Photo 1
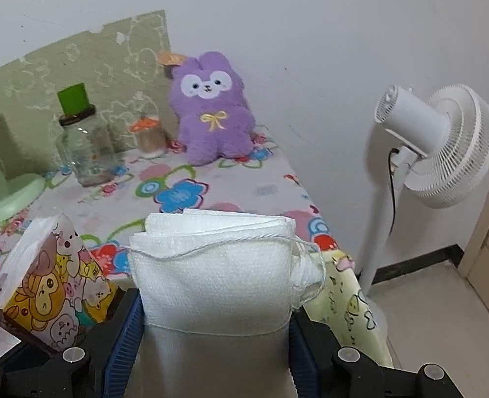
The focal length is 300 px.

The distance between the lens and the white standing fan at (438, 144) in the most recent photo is 53.1 cm.
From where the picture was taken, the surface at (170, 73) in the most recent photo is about 57.0 cm away.
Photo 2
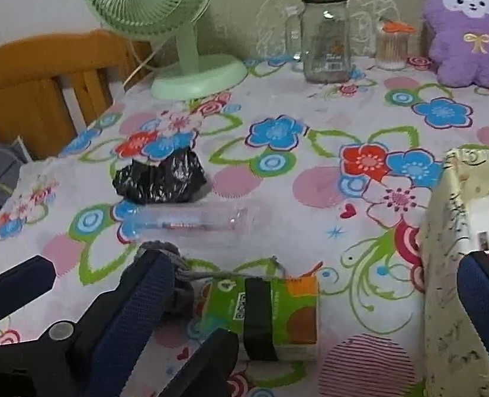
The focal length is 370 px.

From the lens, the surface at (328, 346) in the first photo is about 8.2 cm away.
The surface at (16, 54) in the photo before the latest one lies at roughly 45.4 cm from the camera.
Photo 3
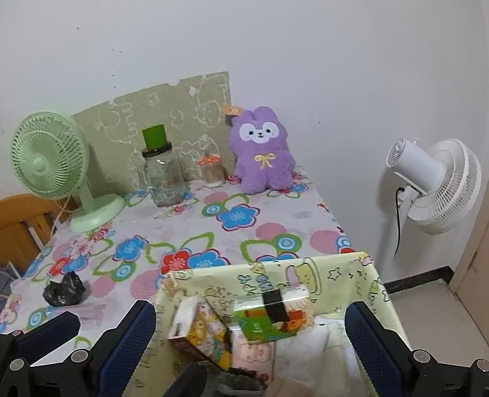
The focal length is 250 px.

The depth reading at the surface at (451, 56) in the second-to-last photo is 44.8 cm.
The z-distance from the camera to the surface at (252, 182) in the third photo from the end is 45.9 cm.
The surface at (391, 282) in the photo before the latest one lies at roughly 24.6 cm from the camera.
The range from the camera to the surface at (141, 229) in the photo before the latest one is 32.5 cm.
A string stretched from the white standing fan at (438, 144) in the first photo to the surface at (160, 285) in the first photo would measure 63.4 cm.
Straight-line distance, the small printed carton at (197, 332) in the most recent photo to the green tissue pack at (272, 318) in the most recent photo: 6.9 cm.
